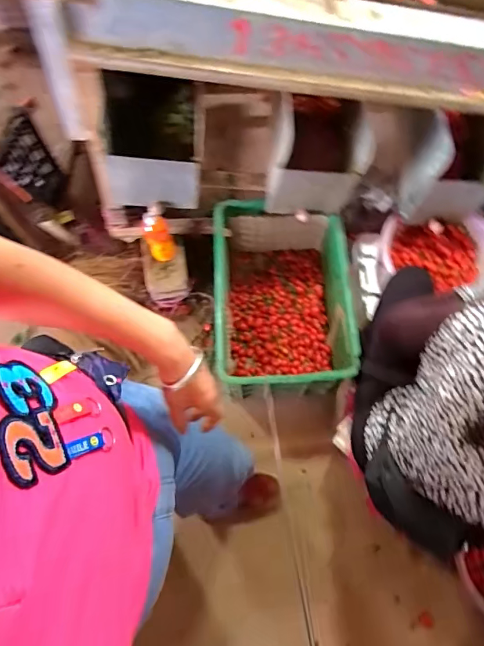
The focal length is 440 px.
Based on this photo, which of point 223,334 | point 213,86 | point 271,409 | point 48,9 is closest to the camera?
point 48,9

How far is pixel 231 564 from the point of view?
1.28 metres

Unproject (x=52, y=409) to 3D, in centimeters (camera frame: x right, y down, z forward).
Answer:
(-11.7, 5.3, 29.2)

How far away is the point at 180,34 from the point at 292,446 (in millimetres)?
1114

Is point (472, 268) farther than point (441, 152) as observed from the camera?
Yes

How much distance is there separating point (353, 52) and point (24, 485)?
0.95 m

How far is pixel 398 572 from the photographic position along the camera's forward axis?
3.965 ft

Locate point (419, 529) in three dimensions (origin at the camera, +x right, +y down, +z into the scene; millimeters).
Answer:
(375, 426, 913)

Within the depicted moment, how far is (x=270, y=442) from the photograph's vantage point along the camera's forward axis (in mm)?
1345

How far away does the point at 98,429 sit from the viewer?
313mm

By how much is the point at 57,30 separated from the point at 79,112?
0.615 ft

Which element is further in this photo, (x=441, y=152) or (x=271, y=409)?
(x=271, y=409)

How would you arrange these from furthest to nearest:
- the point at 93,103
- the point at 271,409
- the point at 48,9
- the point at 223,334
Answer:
the point at 271,409
the point at 223,334
the point at 93,103
the point at 48,9

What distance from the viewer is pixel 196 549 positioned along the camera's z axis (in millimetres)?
1278

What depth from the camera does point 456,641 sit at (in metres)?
1.19

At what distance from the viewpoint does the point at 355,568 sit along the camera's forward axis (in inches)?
48.62

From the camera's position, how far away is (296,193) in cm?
113.3

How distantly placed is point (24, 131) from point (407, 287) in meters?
1.31

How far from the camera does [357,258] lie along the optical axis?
57.68 inches

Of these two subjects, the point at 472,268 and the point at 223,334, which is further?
the point at 472,268

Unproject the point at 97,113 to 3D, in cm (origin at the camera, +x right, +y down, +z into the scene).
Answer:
(-32.3, -47.9, 100.4)

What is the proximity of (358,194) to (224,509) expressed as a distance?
3.017 feet

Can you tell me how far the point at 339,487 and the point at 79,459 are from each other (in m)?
1.15
